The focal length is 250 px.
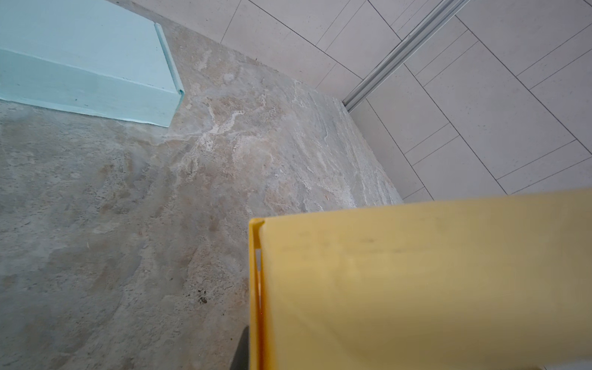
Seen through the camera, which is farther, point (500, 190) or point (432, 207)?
point (500, 190)

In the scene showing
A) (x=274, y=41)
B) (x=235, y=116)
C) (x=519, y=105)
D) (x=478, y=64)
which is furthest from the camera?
(x=478, y=64)

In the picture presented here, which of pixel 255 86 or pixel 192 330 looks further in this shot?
pixel 255 86

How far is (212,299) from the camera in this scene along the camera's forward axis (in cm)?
19.4

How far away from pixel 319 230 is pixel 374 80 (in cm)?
80.1

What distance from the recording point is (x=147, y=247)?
0.583 feet

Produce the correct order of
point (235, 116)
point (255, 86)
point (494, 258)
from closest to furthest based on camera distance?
point (494, 258)
point (235, 116)
point (255, 86)

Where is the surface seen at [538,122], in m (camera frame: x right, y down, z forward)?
(0.490, -0.118, 0.592)

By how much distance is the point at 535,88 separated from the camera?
23.51 inches

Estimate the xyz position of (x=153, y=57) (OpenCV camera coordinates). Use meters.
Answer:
(-0.142, -0.118, 0.234)

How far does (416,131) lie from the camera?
727 millimetres

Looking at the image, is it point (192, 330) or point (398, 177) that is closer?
point (192, 330)

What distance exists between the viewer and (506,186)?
61.7 centimetres

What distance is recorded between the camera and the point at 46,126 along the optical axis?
0.170 meters

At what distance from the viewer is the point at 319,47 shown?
0.607 meters

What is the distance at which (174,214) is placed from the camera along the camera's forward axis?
20.7 centimetres

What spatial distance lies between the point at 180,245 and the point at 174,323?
5.6 centimetres

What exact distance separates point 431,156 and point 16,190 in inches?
30.49

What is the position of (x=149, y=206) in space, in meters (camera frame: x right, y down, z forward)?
(-0.124, 0.017, 0.196)

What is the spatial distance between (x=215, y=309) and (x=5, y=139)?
0.614ft

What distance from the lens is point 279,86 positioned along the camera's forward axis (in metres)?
0.519

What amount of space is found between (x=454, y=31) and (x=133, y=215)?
80.6cm

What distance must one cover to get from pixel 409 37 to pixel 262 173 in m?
0.624
